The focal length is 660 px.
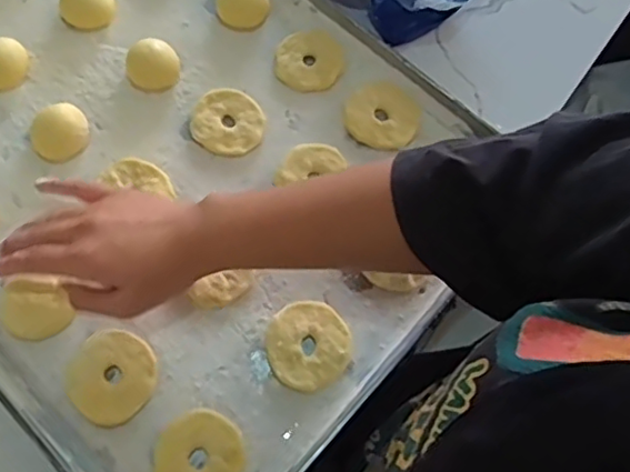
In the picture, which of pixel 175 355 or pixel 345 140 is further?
pixel 345 140

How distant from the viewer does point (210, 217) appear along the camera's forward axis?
16.97 inches

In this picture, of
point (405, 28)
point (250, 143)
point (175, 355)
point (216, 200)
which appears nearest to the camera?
point (216, 200)

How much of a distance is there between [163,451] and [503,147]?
29.5cm

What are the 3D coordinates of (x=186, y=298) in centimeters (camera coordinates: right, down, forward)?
(-9.7, 4.5, 49.3)

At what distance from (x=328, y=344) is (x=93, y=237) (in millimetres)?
185

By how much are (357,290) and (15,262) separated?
0.816 ft

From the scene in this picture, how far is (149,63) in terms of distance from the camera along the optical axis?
1.727 feet

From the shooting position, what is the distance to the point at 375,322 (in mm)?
510

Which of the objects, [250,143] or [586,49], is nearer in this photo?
[250,143]

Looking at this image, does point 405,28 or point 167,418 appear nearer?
point 167,418

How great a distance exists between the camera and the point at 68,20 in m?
0.537

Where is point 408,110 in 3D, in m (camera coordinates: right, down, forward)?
(0.078, -0.107, 0.559)

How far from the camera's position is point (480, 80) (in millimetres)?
588

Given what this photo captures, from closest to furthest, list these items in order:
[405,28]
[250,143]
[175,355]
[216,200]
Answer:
[216,200]
[175,355]
[250,143]
[405,28]

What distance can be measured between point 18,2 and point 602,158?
48.9 centimetres

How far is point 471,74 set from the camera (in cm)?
59.0

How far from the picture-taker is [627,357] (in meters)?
0.260

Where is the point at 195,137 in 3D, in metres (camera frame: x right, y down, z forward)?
(-0.099, -0.081, 0.528)

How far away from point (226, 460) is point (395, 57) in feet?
1.131

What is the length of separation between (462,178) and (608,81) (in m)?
0.850

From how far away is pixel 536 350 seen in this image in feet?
0.972

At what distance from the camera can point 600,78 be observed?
1.106 m
